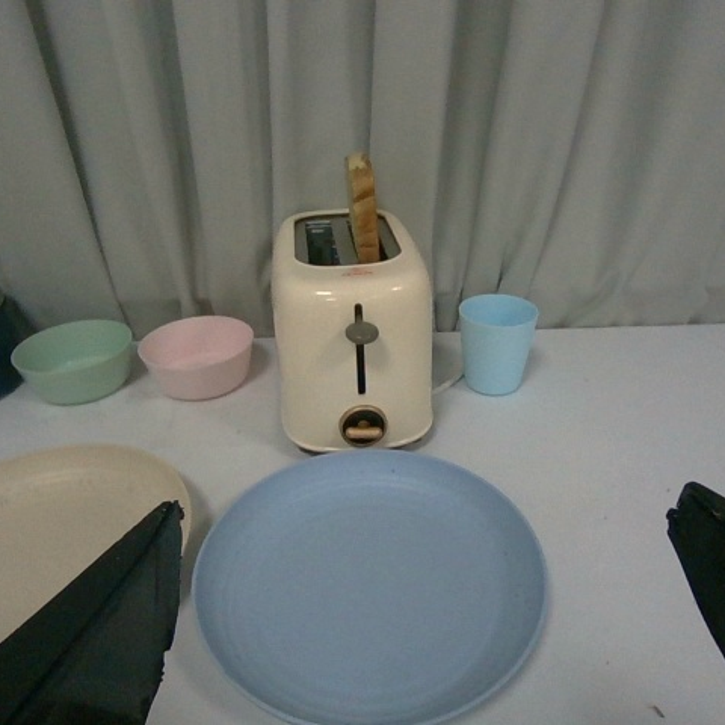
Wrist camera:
Query: Tell me how far the end effector's fingertips are from the light blue plate at column 369, row 586.
Result: approx. 32 centimetres
Query: What about the beige plate at column 8, row 561, within 80 centimetres of the jaw tips? Return a boolean.
Result: true
